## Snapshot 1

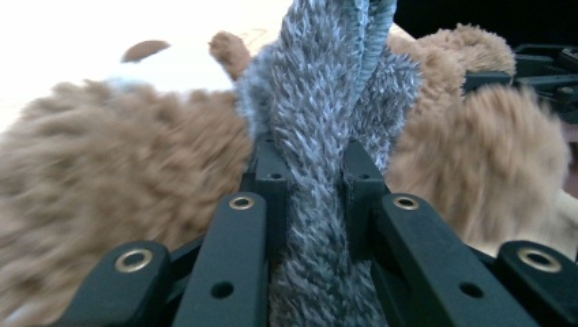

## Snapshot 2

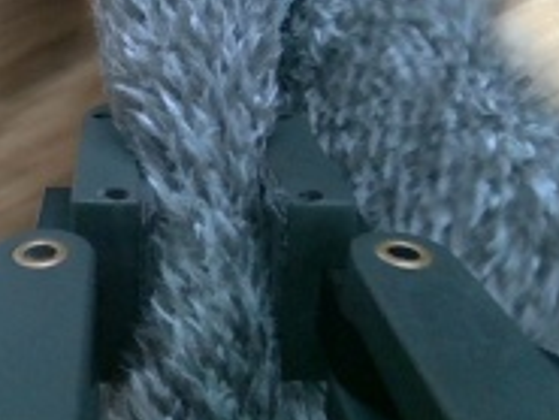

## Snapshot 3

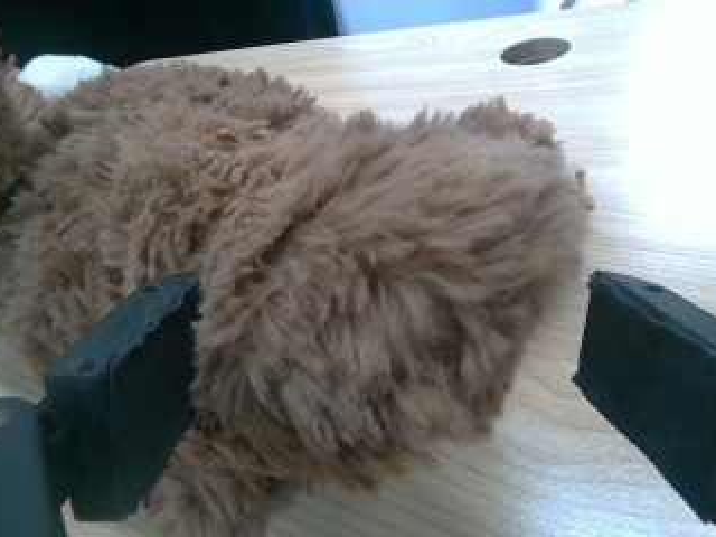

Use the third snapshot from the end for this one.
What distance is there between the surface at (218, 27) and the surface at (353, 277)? 30.8 centimetres
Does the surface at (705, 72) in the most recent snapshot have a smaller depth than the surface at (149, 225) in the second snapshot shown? No
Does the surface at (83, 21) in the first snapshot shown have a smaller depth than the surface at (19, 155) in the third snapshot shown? No
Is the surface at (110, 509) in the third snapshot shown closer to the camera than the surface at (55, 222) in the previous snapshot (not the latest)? Yes
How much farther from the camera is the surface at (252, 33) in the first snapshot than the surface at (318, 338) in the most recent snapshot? 24.2 centimetres
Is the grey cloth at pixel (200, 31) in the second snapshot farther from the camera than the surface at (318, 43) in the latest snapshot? No
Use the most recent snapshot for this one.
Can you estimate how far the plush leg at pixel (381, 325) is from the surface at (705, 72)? 31.2 centimetres
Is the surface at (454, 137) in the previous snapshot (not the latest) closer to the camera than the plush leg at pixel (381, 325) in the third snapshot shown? No
